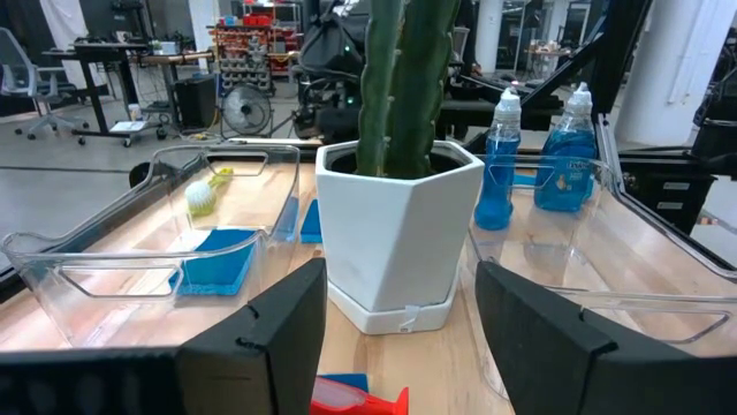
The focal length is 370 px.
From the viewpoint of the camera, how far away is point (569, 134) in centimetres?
53.3

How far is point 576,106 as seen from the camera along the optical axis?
53.2 cm

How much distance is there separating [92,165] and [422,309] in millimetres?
3170

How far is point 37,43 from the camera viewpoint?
10.700ft

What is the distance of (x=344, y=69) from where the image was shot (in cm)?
50.3

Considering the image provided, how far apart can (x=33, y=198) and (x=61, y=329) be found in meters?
2.574

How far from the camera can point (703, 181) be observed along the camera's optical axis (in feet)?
2.390

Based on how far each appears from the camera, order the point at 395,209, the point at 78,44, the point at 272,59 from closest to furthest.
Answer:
the point at 395,209, the point at 78,44, the point at 272,59

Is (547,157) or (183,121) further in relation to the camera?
(183,121)

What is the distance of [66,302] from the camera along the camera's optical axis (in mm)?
322

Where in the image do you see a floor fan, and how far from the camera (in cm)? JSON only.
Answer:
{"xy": [243, 112], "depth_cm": 322.0}

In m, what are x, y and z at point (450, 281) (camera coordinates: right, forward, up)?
(0.070, 0.327, -0.063)

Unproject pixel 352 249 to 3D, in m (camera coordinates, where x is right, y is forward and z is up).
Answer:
(-0.015, 0.306, -0.032)

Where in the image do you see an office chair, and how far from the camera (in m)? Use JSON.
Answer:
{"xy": [28, 80], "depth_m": 3.317}

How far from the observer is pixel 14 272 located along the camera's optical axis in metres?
0.346

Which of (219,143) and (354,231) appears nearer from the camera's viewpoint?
(354,231)

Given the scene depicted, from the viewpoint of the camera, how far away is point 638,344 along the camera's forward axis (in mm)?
61

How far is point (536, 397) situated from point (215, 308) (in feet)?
1.015

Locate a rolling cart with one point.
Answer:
(95, 97)

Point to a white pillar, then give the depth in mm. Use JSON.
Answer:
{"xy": [675, 46], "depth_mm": 3078}

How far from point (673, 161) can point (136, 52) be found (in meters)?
3.592
